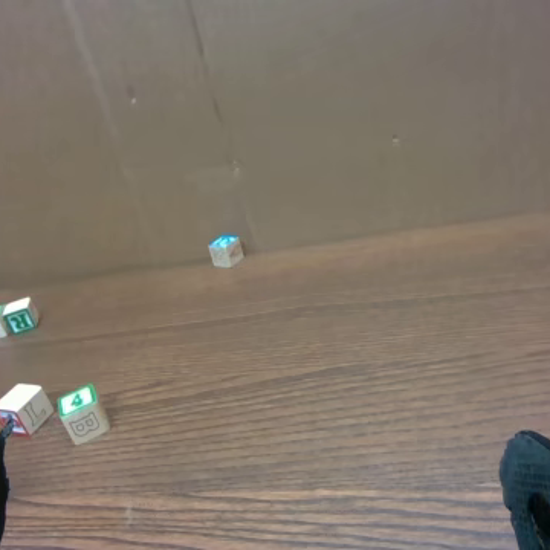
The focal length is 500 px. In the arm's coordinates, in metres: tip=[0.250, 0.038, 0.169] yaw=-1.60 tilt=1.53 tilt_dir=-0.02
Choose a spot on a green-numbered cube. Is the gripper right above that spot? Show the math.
Green-numbered cube: at (81, 411)
Spot straight below the gripper: below the image
Offset right in the image ≈ -0.184 m
Offset up in the image ≈ 0.223 m
Image right, in the arm's axes = (cos(yaw), sin(yaw)) = (cos(-1.60), sin(-1.60)) = (-0.029, -1.000)
Image up, in the arm's axes = (-sin(yaw), cos(yaw)) = (1.000, -0.029)
Move = offset right · image right + offset up · image up = -0.184 · (-0.029, -1.000) + 0.223 · (1.000, -0.029) = (0.228, 0.178) m
New position = tip + move = (0.250, 0.038) + (0.228, 0.178) = (0.478, 0.216) m
Length of the move = √(0.228² + 0.178²) = 0.289 m
Lined up (within 0.02 m)? 0.289 ≥ 0.02, so no
